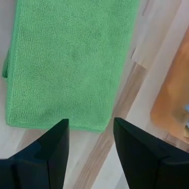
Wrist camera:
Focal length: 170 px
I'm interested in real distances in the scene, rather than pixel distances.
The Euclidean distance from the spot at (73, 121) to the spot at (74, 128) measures 1.1 centimeters.
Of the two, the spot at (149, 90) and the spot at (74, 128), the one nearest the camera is the spot at (74, 128).
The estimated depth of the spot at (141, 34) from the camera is 25.8 centimeters.
